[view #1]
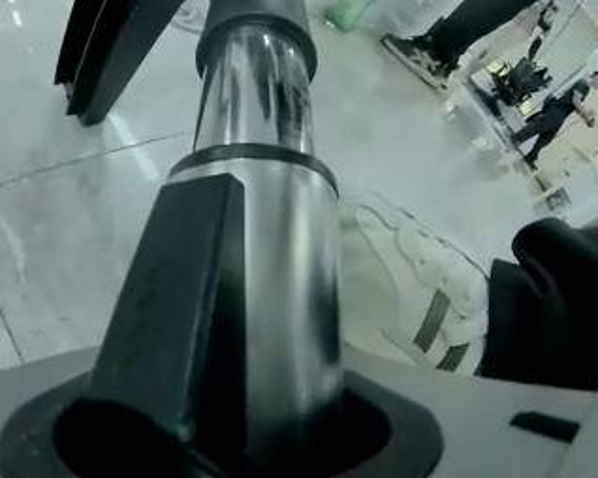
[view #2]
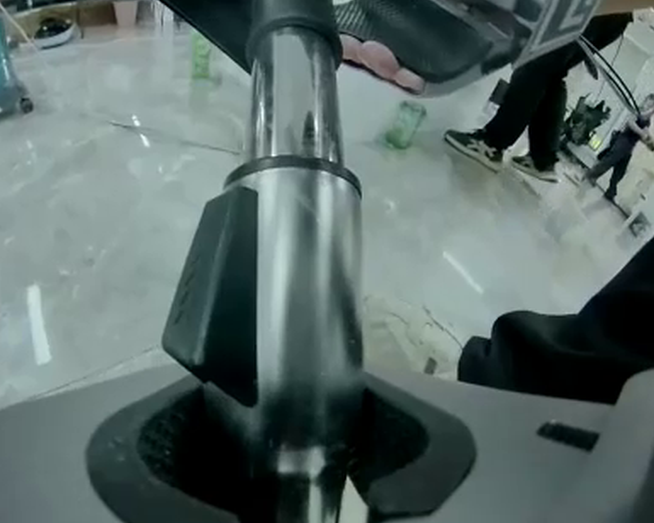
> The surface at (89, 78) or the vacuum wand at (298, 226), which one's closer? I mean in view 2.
the vacuum wand at (298, 226)
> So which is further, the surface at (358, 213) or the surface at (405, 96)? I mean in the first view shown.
the surface at (405, 96)
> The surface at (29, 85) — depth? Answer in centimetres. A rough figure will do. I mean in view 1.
approximately 13 cm
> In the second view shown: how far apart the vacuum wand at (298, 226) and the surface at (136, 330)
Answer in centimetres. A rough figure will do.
approximately 31 cm
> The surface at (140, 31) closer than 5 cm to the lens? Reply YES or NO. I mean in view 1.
NO
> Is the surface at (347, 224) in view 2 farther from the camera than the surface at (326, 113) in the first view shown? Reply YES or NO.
NO
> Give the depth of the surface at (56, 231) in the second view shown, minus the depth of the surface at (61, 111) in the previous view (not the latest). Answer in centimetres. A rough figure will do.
14 cm
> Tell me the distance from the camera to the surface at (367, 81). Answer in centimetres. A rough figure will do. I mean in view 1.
approximately 58 cm
